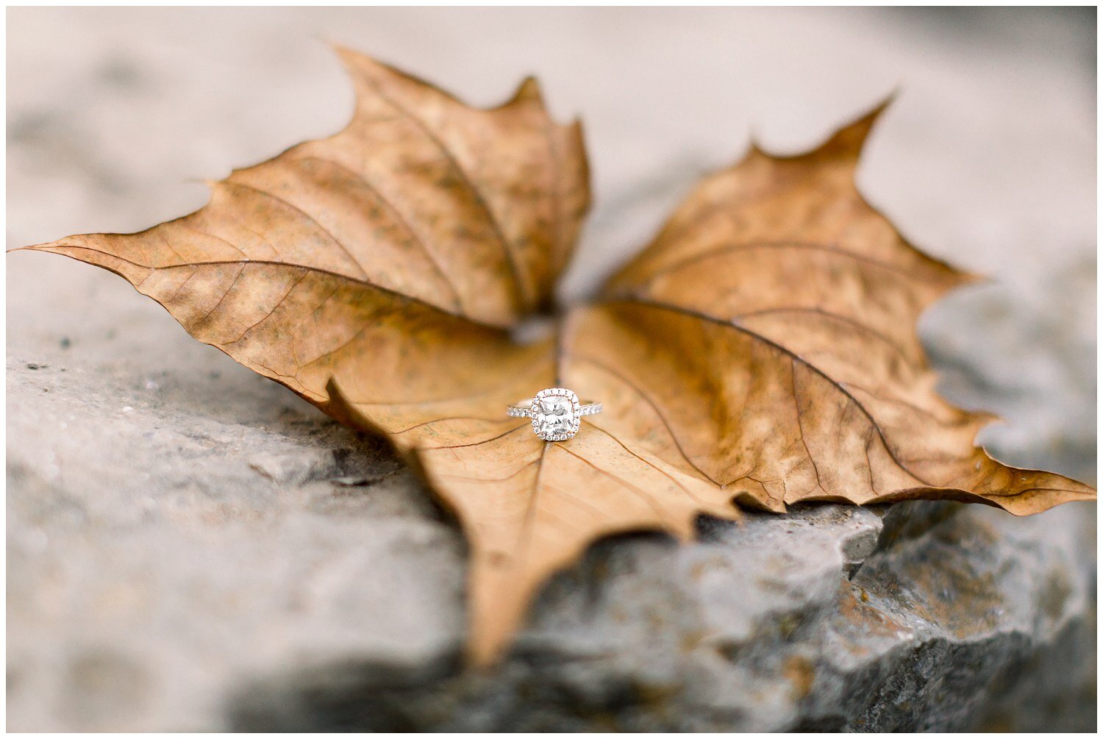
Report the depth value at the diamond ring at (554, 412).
approx. 21.6 centimeters
